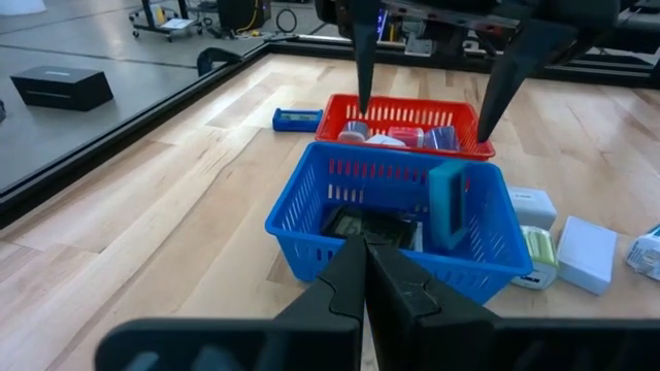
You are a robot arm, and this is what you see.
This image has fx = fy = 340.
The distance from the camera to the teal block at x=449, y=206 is 24.5 centimetres.
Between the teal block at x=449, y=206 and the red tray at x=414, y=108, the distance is 15.7 centimetres.
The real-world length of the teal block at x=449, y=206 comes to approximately 6.9 centimetres.
